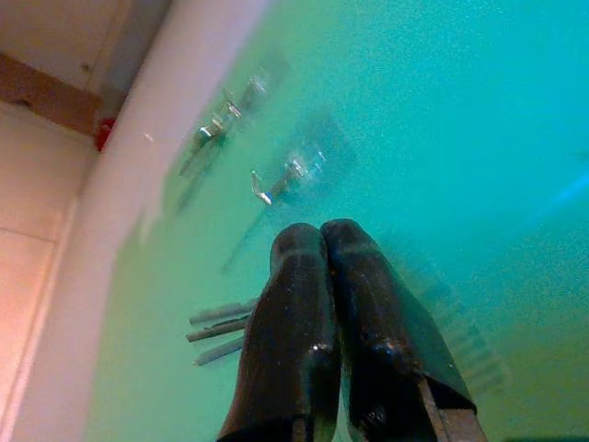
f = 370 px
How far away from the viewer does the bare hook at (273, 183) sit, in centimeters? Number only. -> 19.2
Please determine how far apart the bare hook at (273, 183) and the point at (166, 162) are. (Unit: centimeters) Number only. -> 25.3
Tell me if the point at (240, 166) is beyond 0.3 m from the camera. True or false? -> false
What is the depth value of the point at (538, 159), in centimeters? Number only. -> 9.2
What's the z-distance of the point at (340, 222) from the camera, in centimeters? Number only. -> 9.9
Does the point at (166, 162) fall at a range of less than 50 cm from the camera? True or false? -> true
